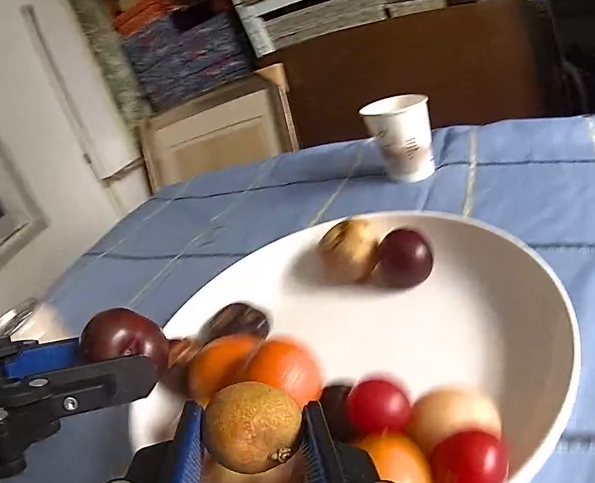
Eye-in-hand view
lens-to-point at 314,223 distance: 43 cm
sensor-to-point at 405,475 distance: 11 cm
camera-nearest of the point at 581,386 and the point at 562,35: the point at 581,386
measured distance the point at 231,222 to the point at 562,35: 99 cm
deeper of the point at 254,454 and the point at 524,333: the point at 524,333
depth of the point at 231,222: 51 cm
